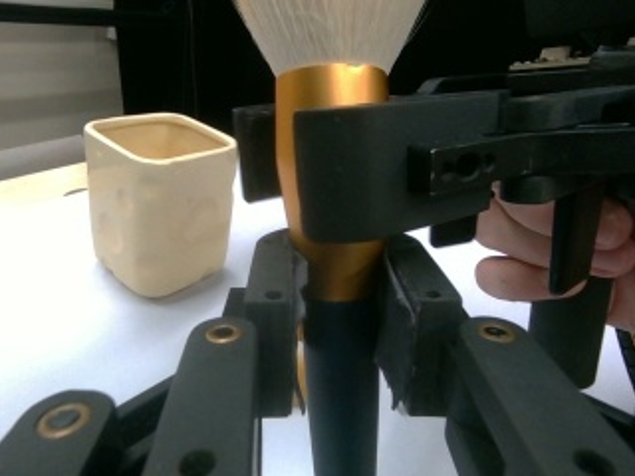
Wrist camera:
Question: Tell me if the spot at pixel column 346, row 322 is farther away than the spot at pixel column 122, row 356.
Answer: No

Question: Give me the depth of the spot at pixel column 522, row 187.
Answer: 0.090 m

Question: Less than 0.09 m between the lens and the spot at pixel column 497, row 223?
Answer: No

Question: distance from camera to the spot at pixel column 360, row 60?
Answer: 0.084 m

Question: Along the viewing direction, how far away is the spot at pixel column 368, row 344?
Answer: 0.086 m

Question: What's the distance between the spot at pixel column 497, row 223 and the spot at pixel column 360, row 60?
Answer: 0.095 m

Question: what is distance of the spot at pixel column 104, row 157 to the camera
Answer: 0.257 m

